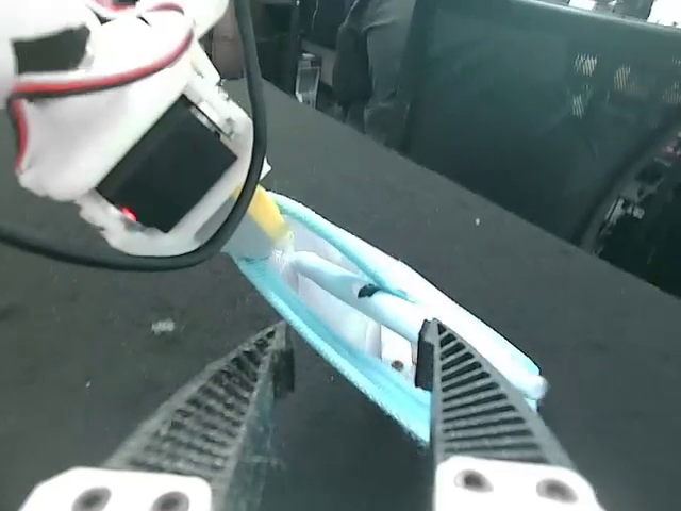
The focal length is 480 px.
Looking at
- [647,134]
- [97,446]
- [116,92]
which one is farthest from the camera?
[647,134]

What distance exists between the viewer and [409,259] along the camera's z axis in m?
0.395

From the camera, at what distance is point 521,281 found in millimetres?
390

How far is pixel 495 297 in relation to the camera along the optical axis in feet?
1.213

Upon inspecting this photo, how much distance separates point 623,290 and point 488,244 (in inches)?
4.37

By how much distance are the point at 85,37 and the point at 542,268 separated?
1.263 feet

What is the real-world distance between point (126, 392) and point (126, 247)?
6.50 inches

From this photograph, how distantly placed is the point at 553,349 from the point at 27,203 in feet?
1.368

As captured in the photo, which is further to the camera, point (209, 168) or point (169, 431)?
point (209, 168)

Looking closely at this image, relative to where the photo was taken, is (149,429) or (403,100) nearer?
(149,429)

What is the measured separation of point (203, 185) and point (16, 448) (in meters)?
0.190

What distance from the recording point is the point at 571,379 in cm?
31.3

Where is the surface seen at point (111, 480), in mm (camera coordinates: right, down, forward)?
(-34, 35, 74)

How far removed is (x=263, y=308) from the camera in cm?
33.0

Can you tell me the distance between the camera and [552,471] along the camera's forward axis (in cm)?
7.8

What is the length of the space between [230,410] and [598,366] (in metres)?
0.306

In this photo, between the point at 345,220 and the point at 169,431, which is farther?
the point at 345,220

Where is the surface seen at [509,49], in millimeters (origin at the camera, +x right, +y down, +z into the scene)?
(225, -259, 622)

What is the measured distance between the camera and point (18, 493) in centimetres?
21.5

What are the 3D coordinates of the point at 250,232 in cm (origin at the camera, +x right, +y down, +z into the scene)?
(-3.0, -0.6, 17.3)

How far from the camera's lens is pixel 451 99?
2.257 feet

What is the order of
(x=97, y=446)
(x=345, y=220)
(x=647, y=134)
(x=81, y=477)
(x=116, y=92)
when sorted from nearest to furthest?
(x=81, y=477) < (x=116, y=92) < (x=97, y=446) < (x=345, y=220) < (x=647, y=134)

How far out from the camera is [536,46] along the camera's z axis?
606 millimetres
